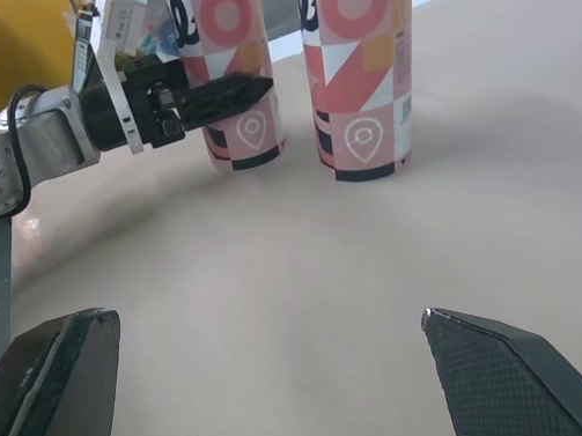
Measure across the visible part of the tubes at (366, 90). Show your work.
Real size ≈ 6.0 cm
Endpoints: (310, 90), (410, 90)
Size in the image = 410 − 310 = 100 px
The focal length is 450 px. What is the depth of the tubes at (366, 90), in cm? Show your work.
Depth = focal length × real size / size in the image = 450 × 6.0 / 100 = 27.0 cm
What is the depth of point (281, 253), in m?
0.273
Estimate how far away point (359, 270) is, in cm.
24.4
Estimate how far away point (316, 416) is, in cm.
18.7
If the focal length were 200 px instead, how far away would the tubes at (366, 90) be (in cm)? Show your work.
Depth = focal length × real size / size in the image = 200 × 6.0 / 100 = 12.0 cm
